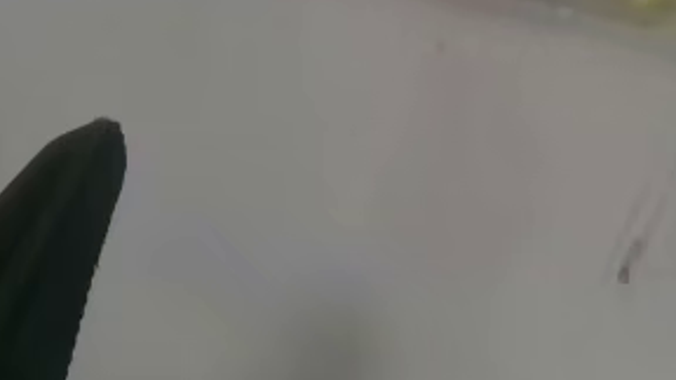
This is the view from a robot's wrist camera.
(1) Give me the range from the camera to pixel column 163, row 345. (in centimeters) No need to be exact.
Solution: The camera is 22 cm from pixel column 163, row 345.
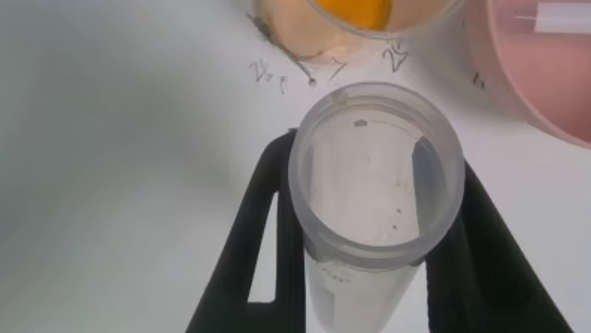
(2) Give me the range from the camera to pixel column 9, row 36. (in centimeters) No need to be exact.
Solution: The camera is 26 cm from pixel column 9, row 36.
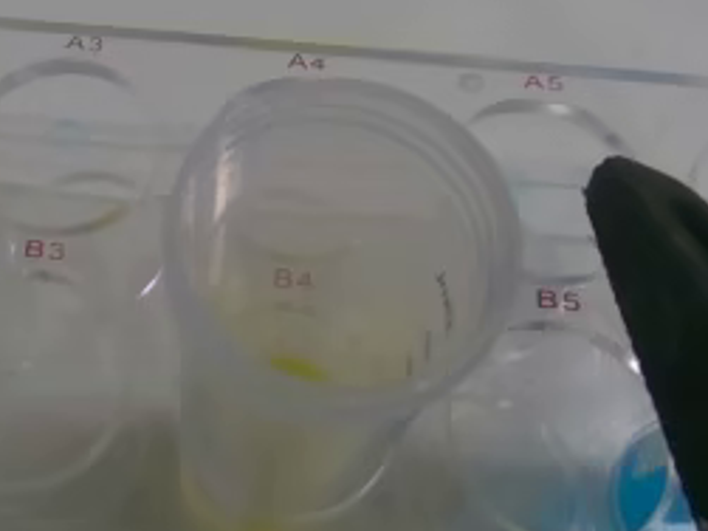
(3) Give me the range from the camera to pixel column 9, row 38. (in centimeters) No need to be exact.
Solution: The camera is 22 cm from pixel column 9, row 38.
